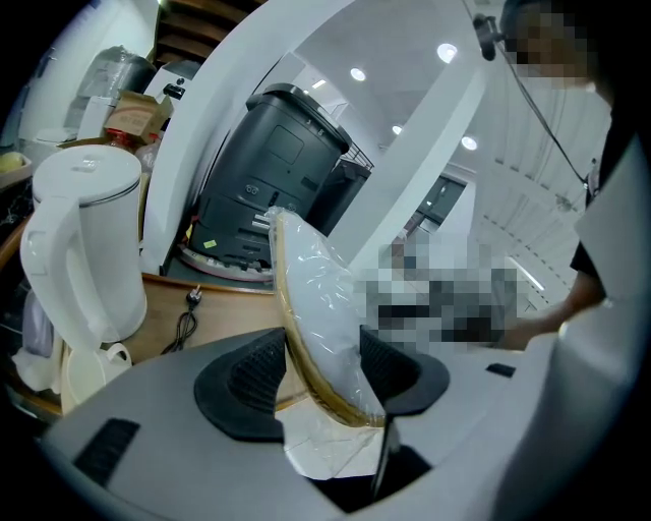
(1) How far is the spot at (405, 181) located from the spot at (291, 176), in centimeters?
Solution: 53.8
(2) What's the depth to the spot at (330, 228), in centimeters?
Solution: 114.3
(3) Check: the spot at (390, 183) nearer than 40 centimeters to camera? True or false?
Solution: false
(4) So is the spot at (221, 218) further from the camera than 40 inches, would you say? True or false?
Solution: false
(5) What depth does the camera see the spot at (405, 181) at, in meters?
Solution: 0.613
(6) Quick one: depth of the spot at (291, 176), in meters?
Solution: 0.686
